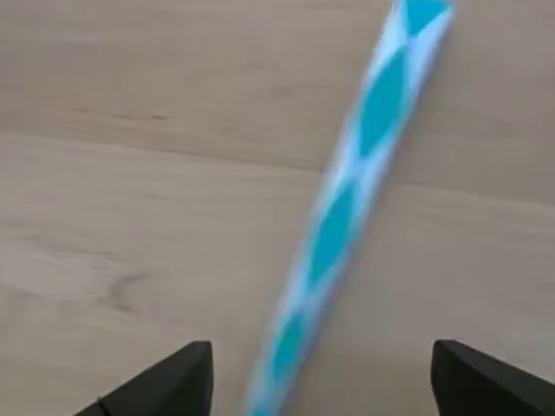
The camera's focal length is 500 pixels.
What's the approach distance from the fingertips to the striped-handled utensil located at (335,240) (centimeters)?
Around 2.6 centimeters forward.

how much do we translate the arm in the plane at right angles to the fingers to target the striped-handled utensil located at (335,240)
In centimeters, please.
You'd go 0.5 centimeters right and 1.9 centimeters up.

